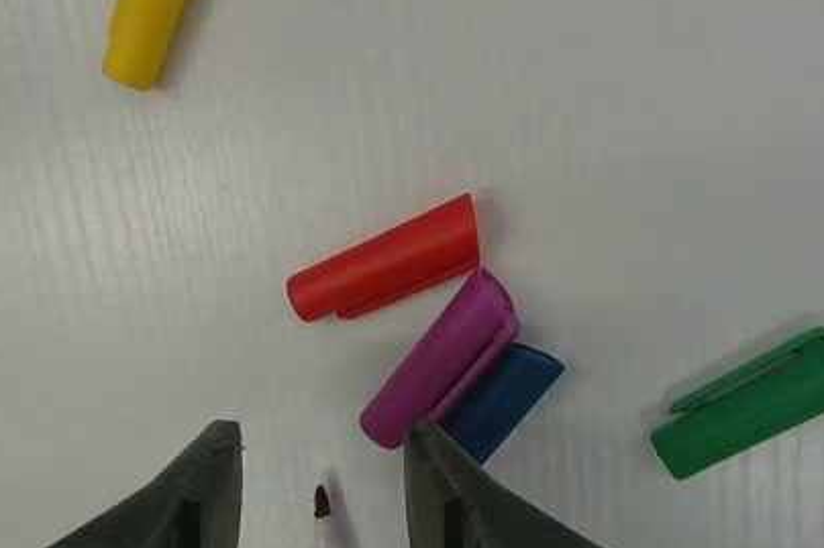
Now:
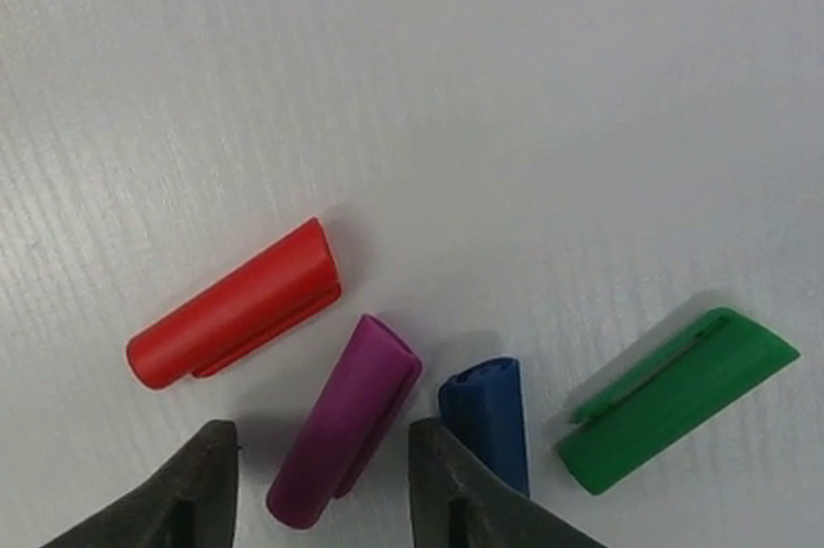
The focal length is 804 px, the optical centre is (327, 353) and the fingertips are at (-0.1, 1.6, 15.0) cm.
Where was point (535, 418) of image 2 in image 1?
[634, 404]
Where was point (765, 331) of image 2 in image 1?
out of view
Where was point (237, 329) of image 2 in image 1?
[384, 280]
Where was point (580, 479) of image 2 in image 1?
[667, 465]
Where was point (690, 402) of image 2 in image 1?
[779, 408]
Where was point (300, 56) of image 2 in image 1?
[478, 55]
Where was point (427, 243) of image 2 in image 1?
[561, 231]
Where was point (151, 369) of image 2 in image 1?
[305, 305]
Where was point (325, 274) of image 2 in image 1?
[467, 243]
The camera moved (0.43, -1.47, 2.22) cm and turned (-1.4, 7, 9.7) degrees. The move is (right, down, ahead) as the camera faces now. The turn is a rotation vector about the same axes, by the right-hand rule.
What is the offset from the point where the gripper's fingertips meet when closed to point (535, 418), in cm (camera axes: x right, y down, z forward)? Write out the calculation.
Same point in image 1: (634, 404)
Lens distortion: small
With the camera's turn undone = (634, 404) rotated by (1.4, -7, -9.7) degrees = (529, 340)
Shift in y = 340 - 418 = -78 px
Pixels from centre = 340 - 353 = -13 px
Depth = (focal length × move down - pixels from centre × move ahead) / shift = (804 × (-1.47) - (-13) × 2.22) / (-78) = (-1181.88 - (-28.86)) / (-78) = -1153.02 / (-78) = 14.8 cm
Right of the camera = (x - centre x) × depth / focal length = (535 - 327) × 14.8 / 804 = 3.8 cm
Down from the camera = (y - centre y) × depth / focal length = (418 - 353) × 14.8 / 804 = 1.2 cm
Offset = (right, down, depth) - fingertips = (3.8, 1.2, 14.8) - (-0.1, 1.6, 15.0) = (3.9, -0.4, -0.2) cm
Between the fingers? maybe
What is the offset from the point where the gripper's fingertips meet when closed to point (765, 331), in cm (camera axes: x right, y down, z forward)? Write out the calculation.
Same point in image 1: out of view, so can't triangulate
Estimated depth ≈ 13.1 cm
Right of the camera = (x - centre x) × depth / focal length = (765 - 327) × 13.1 / 804 = 7.1 cm
Down from the camera = (y - centre y) × depth / focal length = (331 - 353) × 13.1 / 804 = -0.4 cm
Offset = (right, down, depth) - fingertips = (7.1, -0.4, 13.1) - (-0.1, 1.6, 15.0) = (7.2, -2.0, -1.9) cm
Between the fingers? no
